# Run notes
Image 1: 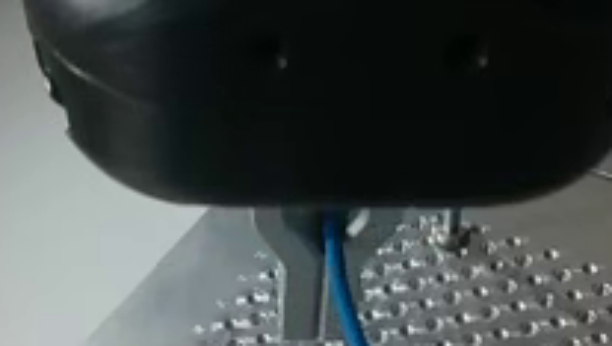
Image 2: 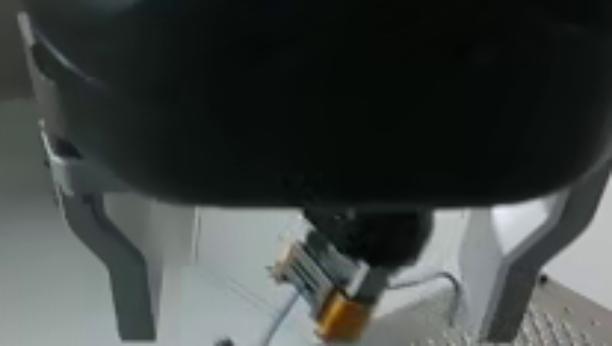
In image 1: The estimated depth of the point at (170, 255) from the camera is 499mm.
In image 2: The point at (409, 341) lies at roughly 761mm from the camera.
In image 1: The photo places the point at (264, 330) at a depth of 449mm.
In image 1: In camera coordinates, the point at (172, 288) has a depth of 478mm.
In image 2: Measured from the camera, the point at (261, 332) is 1886mm away.
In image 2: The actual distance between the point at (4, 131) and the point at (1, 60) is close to 297mm.
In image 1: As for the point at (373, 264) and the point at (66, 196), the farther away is the point at (66, 196).
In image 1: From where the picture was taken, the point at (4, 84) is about 1857mm away.
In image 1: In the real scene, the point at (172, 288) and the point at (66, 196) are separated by 1163mm, point to point.
